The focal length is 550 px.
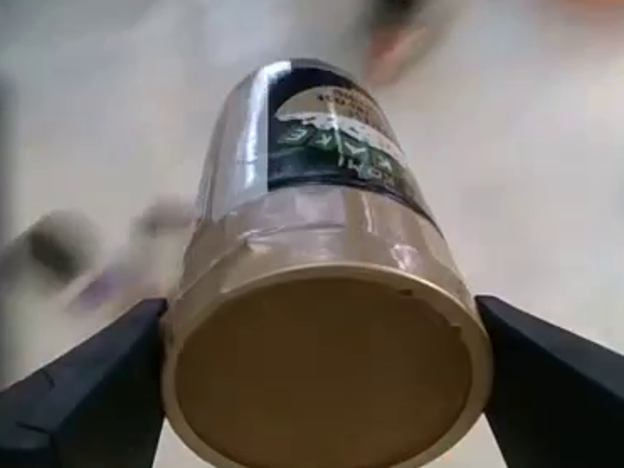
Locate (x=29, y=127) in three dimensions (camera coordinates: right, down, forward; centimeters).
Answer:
(-28.4, -10.7, 52.5)

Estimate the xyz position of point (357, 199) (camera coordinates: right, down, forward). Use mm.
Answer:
(8, -6, 101)

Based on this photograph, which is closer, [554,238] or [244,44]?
[554,238]

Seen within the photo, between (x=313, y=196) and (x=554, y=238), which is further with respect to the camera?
(x=554, y=238)

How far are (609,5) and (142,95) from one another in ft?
1.547

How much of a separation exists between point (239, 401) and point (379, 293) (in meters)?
0.034

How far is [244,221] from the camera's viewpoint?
0.099 meters

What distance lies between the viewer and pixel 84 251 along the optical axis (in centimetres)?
48.1

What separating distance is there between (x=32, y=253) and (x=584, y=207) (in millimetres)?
492

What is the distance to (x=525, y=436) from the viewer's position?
0.087 metres

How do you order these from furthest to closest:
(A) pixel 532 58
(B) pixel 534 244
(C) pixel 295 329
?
1. (A) pixel 532 58
2. (B) pixel 534 244
3. (C) pixel 295 329

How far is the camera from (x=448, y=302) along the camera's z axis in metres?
0.090

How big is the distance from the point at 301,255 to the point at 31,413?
0.045m

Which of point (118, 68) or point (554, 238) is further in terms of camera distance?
point (118, 68)

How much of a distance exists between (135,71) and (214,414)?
1.673 ft

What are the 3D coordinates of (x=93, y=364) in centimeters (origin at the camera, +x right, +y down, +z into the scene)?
(-3.0, 1.8, 7.4)

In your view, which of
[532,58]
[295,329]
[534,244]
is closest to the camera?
[295,329]

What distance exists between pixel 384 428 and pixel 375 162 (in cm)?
5.3

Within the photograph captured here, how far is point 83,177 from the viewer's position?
0.505 meters

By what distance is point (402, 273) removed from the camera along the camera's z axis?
0.289 feet

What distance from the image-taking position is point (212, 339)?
3.63 inches

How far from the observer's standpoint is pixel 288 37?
54.9 centimetres

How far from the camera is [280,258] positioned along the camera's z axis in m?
0.089
